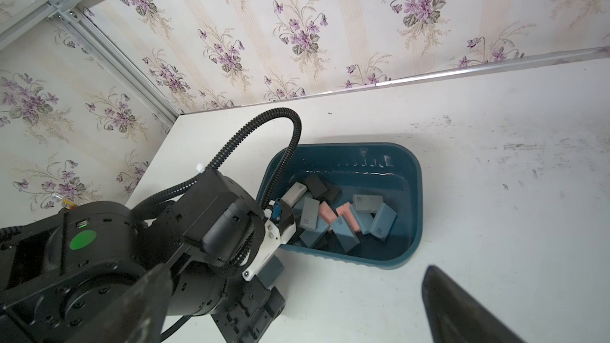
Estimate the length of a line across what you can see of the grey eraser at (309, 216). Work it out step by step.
Actual size ≈ 4.5 cm
Opposite edges: (307, 228), (313, 199)
Size in pixels = √((313 - 307)² + (228 - 199)²) = 30 px
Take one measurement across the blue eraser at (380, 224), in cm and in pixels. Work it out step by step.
Actual size ≈ 4.5 cm
Opposite edges: (376, 236), (389, 207)
Size in pixels = √((389 - 376)² + (236 - 207)²) = 32 px
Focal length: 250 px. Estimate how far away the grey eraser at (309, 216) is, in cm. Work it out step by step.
Distance from the camera = focal length × actual size / size in pixels = 250 × 4.5 / 30 = 37.5 cm
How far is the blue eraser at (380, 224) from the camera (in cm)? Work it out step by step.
Distance from the camera = focal length × actual size / size in pixels = 250 × 4.5 / 32 = 35.2 cm
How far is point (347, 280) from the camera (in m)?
0.351
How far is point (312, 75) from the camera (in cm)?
61.2
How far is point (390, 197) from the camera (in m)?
0.390
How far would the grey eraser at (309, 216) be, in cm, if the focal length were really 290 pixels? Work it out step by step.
Distance from the camera = focal length × actual size / size in pixels = 290 × 4.5 / 30 = 43.5 cm
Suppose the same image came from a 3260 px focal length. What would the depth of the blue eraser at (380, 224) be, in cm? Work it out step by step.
Distance from the camera = focal length × actual size / size in pixels = 3260 × 4.5 / 32 = 458.4 cm
